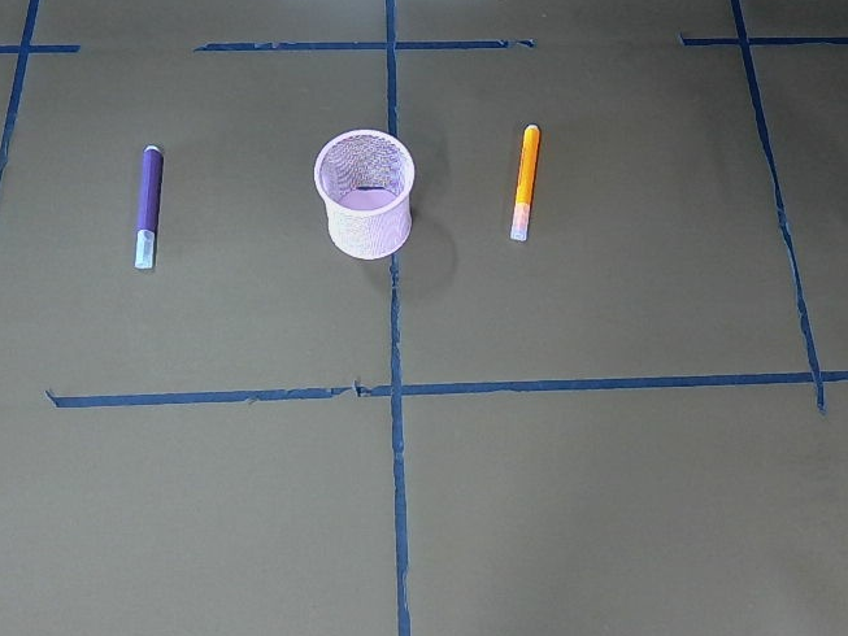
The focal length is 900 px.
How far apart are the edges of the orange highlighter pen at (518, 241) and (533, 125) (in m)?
0.131
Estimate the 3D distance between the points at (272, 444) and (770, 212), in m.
0.553
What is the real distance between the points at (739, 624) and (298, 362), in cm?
45.4
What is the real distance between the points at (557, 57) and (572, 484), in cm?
47.8
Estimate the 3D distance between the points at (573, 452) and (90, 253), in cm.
50.3
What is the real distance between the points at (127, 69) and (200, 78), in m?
0.079
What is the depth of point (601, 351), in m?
0.861
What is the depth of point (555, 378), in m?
0.847
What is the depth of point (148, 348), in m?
0.843
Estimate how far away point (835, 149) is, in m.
0.968
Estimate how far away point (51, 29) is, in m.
0.981
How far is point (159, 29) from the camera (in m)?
0.995
